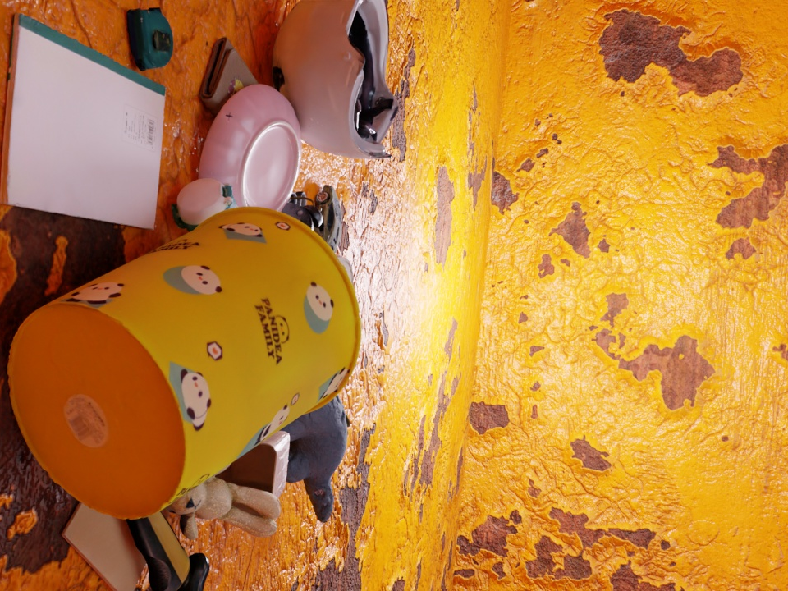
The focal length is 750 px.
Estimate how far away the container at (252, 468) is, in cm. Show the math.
Edges: (216, 476), (286, 476)
Actual span ≈ 8.8 cm
Span in the image = 286 − 216 = 70 px
Distance from the camera = focal length × actual span / span in the image = 750 × 8.8 / 70 = 94.3 cm
